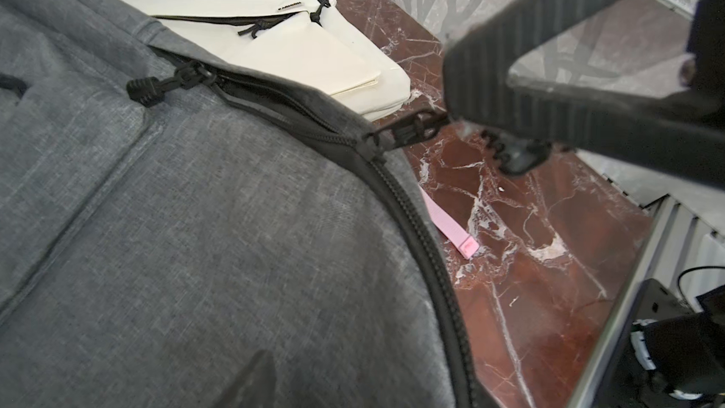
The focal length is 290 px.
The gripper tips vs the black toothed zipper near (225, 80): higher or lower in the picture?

Lower

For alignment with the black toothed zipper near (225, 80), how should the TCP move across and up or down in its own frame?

Left 2.8 in; up 2.9 in

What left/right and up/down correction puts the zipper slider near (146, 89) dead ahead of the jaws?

Left 4.4 in; up 2.7 in

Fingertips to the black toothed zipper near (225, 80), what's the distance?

Approximately 5.7 in

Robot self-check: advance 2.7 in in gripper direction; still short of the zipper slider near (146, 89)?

Yes

